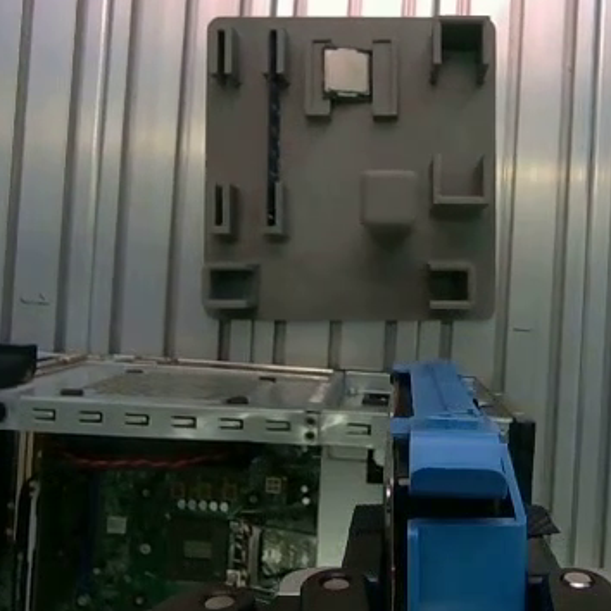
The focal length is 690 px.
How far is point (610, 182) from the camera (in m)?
0.495
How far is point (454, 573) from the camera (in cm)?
12.0
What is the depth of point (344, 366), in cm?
49.0
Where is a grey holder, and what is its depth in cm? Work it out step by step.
Position in the image: (321, 213)
Opposite edges: (348, 19), (348, 318)
Size in pixels = 318 - 19 = 299 px
Physical size ~ 21.3 cm
Depth = focal length * physical size / size in pixels = 690 * 21.3 / 299 = 49.2 cm
